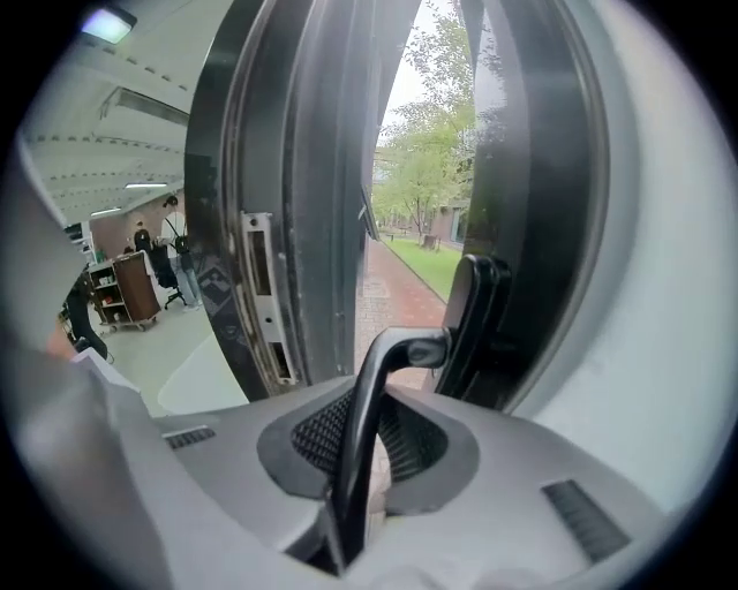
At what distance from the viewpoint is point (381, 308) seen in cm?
259.4

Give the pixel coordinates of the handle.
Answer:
[379,375]

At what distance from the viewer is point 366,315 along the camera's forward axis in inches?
94.62

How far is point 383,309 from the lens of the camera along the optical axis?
2577 millimetres
